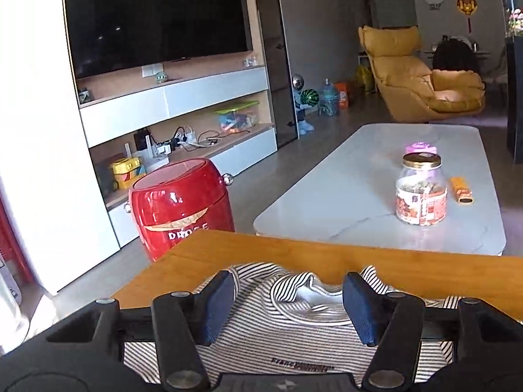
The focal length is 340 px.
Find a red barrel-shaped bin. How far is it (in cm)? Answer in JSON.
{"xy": [180, 208], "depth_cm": 77.4}
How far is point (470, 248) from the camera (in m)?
0.60
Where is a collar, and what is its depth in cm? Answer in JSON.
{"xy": [307, 295], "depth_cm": 35.3}
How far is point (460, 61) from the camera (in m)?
3.15
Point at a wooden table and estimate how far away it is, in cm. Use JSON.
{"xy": [442, 277], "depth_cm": 37.3}
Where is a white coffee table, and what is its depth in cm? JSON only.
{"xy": [373, 180], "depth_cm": 100.0}
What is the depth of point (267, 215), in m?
0.88
